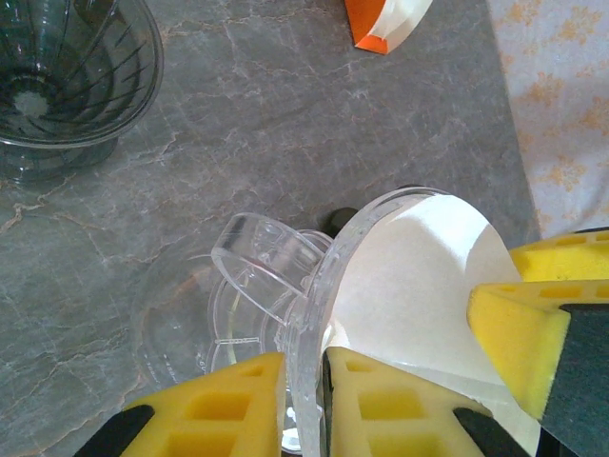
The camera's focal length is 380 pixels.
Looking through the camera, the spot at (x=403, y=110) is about 433 millimetres away.
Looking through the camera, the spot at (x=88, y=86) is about 207 millimetres away.
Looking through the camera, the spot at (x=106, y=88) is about 199 millimetres away.
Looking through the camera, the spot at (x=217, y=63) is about 297 millimetres away.
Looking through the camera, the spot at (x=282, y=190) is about 317 millimetres away.
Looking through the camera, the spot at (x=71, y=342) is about 214 millimetres away.
